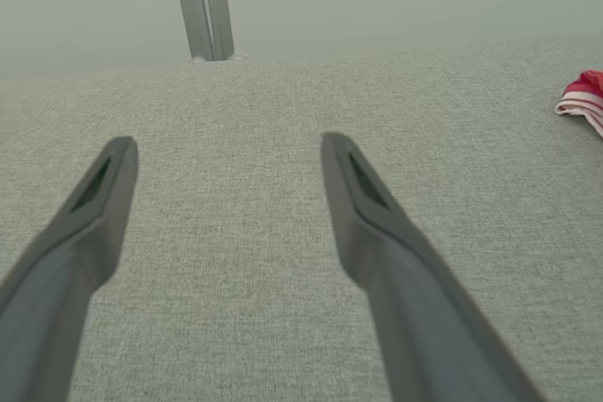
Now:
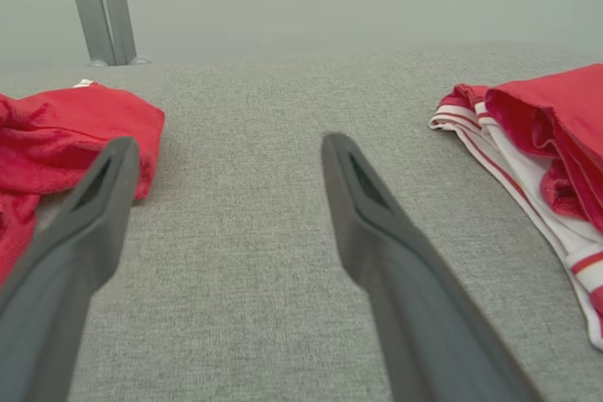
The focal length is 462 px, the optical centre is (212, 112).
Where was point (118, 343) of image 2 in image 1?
[283, 286]
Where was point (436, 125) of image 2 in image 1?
[563, 110]
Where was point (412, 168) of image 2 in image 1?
[542, 149]
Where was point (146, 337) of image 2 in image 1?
[307, 282]
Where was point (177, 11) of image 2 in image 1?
[275, 9]
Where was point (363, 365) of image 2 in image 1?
[511, 315]
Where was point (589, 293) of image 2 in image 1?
out of view
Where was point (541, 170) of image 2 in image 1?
out of view
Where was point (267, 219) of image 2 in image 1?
[403, 191]
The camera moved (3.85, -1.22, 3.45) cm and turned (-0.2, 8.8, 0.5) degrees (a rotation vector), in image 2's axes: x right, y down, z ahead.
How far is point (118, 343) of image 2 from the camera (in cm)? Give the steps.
Same point in image 1: (283, 286)
Lens distortion: small
Without the rotation = (283, 286) rotated by (0.2, -8.8, -0.5) degrees = (213, 282)
Parallax in x = 213 - 118 = 95 px
Pixels from centre = 213 - 212 = 1 px
Depth = (focal length · move right - pixels from centre · move ahead) / parallax = (462 · 3.85 - 1 · 3.45) / 95 = (1778.7 - 3.45) / 95 = 1775.25 / 95 = 18.7 cm
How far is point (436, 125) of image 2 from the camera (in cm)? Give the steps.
Same point in image 1: (563, 110)
Lens distortion: too large to triangulate
Estimated depth ≈ 29.4 cm
